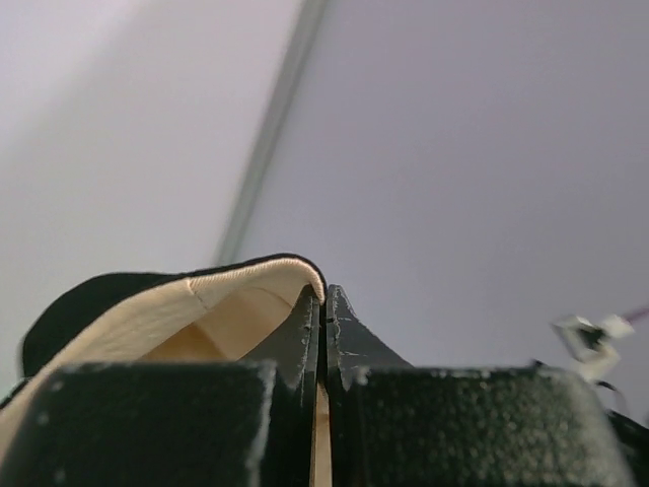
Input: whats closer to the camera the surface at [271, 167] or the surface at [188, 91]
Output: surface at [188, 91]
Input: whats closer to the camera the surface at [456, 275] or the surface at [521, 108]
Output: surface at [521, 108]
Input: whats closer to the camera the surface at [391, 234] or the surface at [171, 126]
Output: surface at [171, 126]
